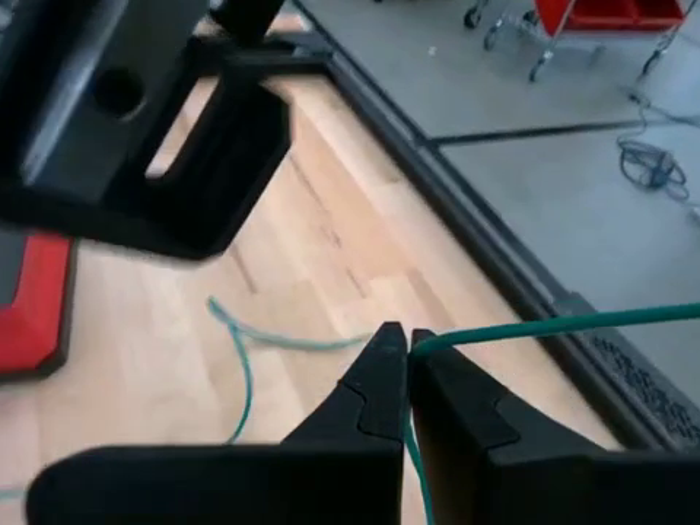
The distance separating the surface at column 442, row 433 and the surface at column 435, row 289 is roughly 29.5cm.
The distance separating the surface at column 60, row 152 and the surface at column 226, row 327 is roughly 25.3cm.
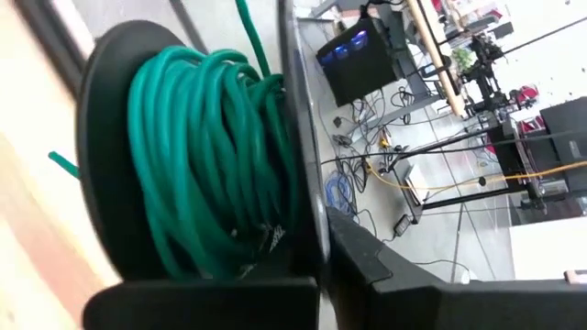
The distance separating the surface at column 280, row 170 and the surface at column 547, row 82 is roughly 478.9cm.
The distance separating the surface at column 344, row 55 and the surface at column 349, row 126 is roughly 52.7cm.
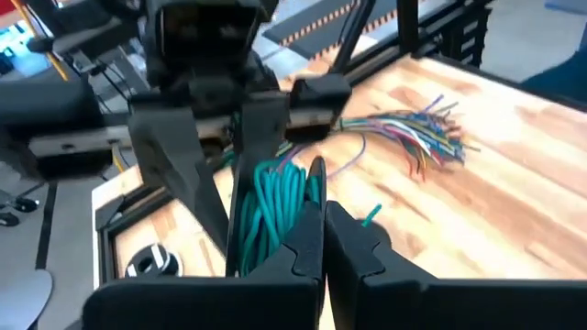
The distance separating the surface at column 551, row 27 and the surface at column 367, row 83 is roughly 182.5cm.
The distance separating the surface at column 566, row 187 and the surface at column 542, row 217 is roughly 5.8cm.
